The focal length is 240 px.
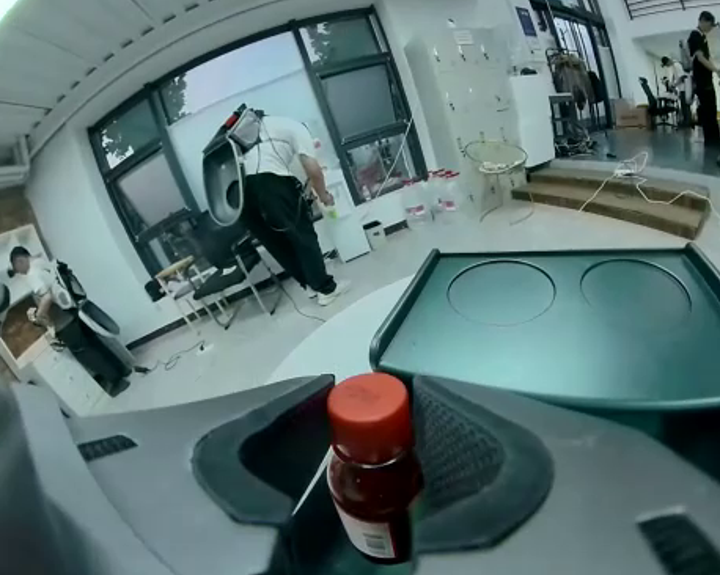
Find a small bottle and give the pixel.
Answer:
(371, 478)

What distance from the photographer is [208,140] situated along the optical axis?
209.5cm

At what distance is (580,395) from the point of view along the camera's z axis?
0.302 feet

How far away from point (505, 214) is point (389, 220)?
1.243 meters

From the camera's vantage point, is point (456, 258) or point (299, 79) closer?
point (456, 258)

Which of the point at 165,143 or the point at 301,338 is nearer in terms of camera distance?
the point at 301,338

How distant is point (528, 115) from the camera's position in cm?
186.2

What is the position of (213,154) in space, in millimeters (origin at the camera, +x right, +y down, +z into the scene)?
(-860, -738, 1124)

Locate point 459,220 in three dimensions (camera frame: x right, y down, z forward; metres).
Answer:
(1.005, -0.662, 2.199)

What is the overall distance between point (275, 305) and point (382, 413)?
2.185m

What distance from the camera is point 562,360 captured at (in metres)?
0.112

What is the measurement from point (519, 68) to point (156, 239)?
183.71 inches

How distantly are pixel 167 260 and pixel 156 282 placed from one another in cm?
30.8

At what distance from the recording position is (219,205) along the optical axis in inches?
48.69

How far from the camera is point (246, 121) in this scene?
3.612ft

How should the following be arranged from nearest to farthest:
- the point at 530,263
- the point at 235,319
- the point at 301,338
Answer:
the point at 530,263 → the point at 301,338 → the point at 235,319

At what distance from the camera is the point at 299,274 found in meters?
1.764

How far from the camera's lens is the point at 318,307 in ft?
6.075
